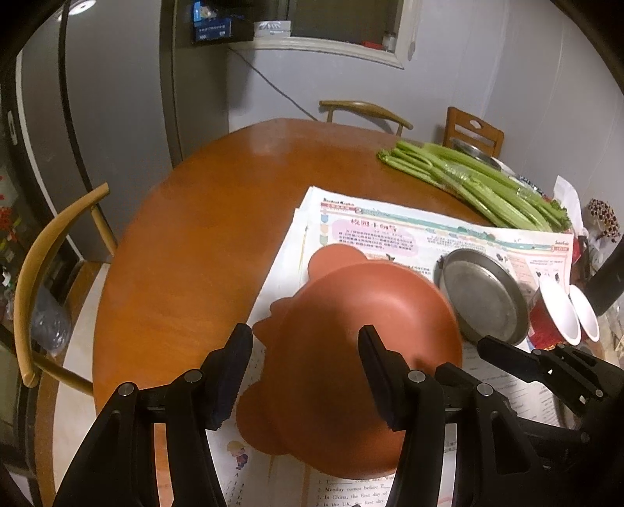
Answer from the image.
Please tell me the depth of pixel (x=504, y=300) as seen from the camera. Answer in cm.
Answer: ~23.2cm
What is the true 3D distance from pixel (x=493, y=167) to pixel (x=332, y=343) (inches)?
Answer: ~23.5in
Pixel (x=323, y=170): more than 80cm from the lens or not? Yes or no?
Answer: no
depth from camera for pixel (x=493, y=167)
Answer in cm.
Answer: ~42.7cm
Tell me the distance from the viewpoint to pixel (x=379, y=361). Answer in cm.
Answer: ~8.9cm
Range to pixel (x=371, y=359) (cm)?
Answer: ~9.5cm
